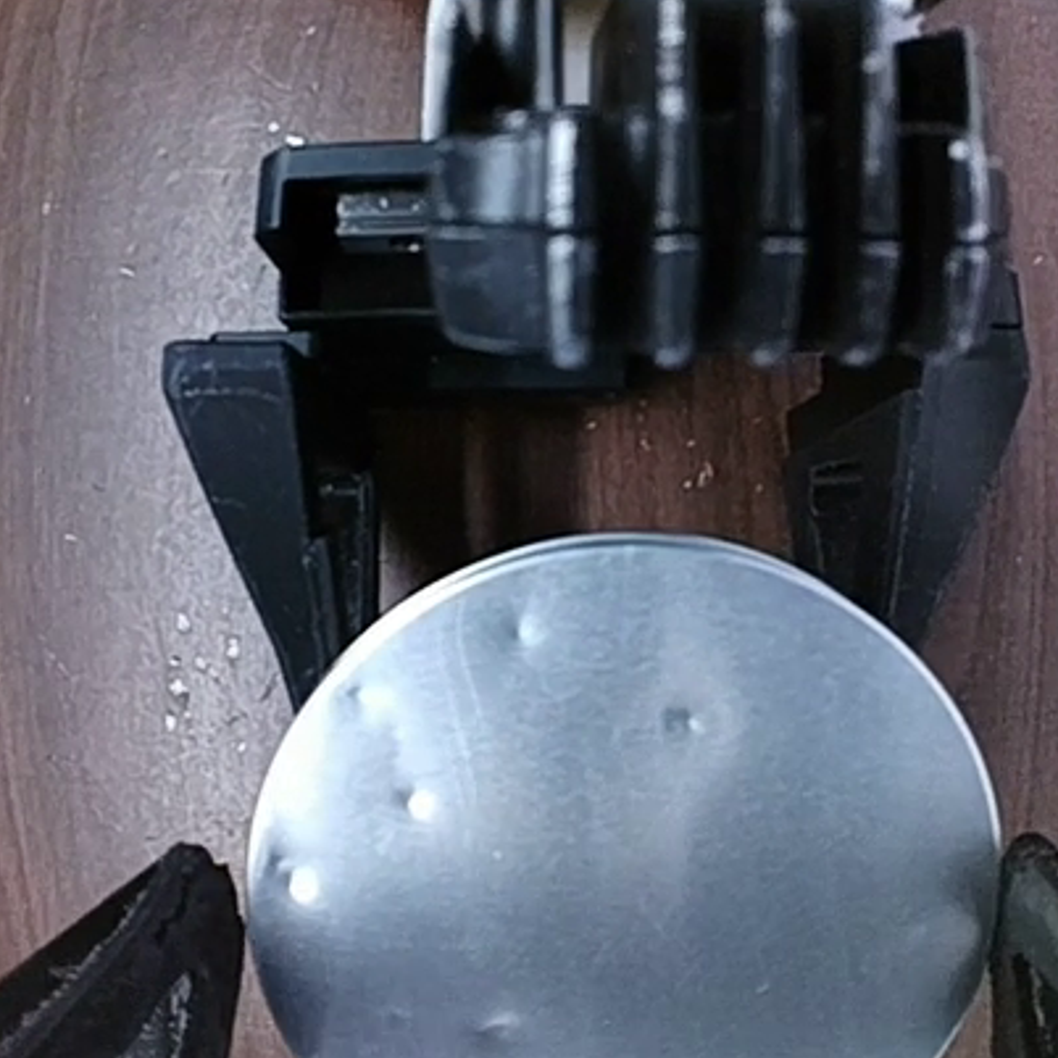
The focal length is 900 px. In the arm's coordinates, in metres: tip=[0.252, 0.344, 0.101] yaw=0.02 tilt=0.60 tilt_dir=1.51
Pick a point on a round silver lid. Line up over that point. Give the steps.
Round silver lid: pixel (625, 804)
Going straight down, the gripper lands at: (609, 906)
Error right in the image ~ 0.001 m
Error up in the image ~ 0.015 m
Image right, in the arm's axes = (cos(yaw), sin(yaw)) = (cos(0.02), sin(0.02)) = (1.000, 0.020)
Image up, in the arm's axes = (-sin(yaw), cos(yaw)) = (-0.020, 1.000)
Move = error right * image right + error up * image up = 0.001 * (1.000, 0.020) + 0.015 * (-0.020, 1.000) = (0.001, 0.015) m
Target = tip + move = (0.252, 0.344) + (0.001, 0.015) = (0.253, 0.359) m
Distance to move = sqrt(0.001**2 + 0.015**2) = 0.015 m
Lined up to begin with (within 0.02 m)? 0.015 < 0.02, so yes
